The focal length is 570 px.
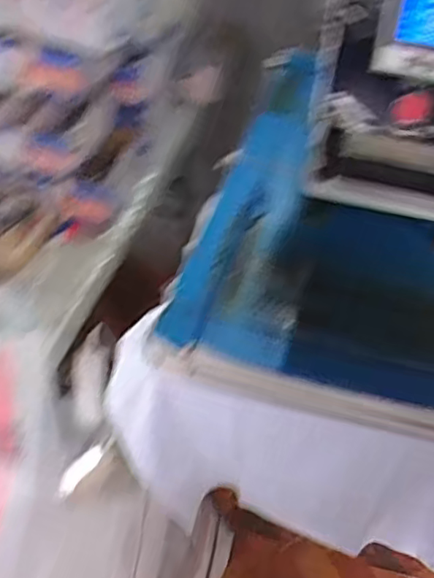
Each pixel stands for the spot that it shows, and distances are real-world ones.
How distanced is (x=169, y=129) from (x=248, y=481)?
769 millimetres

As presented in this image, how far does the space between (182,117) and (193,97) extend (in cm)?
5.0

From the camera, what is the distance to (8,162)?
95.3 centimetres

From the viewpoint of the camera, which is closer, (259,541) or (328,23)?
(328,23)

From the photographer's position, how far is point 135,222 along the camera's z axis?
0.965m

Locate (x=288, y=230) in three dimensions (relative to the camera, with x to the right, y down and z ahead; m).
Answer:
(0.084, -0.065, 0.656)

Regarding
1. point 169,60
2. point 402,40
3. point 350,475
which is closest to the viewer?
point 402,40

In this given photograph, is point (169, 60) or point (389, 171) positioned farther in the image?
point (169, 60)

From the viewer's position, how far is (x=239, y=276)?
2.115 feet

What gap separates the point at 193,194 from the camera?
1547 mm

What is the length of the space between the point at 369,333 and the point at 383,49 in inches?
10.34

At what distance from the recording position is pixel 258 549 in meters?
1.301

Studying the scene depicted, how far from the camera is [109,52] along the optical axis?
911mm

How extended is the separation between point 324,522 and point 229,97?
35.21 inches

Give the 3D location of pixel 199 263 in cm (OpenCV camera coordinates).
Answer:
(-1.8, -2.7, 65.0)

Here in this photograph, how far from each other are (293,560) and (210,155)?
989 millimetres

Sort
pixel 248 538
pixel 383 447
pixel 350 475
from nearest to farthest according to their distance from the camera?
pixel 383 447 < pixel 350 475 < pixel 248 538

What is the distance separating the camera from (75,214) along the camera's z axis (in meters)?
0.943

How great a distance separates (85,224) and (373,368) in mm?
569

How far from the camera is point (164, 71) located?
1107mm

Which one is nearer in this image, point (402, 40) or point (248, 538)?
point (402, 40)

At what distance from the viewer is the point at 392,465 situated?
2.261 ft

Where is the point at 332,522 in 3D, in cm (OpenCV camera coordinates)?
(17.9, 36.5, 84.3)
